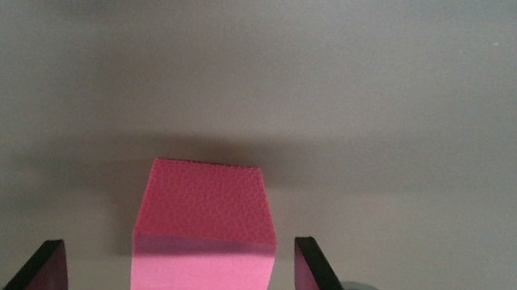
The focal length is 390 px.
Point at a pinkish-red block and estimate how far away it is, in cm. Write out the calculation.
Pixel: (203, 233)
Edges: (134, 242), (274, 254)
Apparent span = √((274 - 134)² + (254 - 242)²) = 141 px
Physical span ≈ 5.7 cm
Depth = focal length × physical span / apparent span = 390 × 5.7 / 141 = 15.8 cm
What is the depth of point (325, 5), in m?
0.179
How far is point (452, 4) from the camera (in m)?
0.176
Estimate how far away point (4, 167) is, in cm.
22.0
